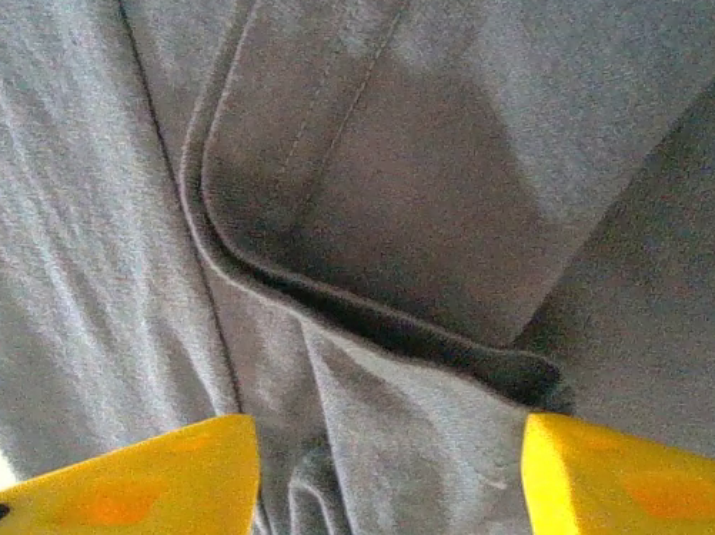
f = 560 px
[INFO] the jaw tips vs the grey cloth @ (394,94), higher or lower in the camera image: lower
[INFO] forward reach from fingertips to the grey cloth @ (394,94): 3.1cm
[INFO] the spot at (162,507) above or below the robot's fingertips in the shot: below
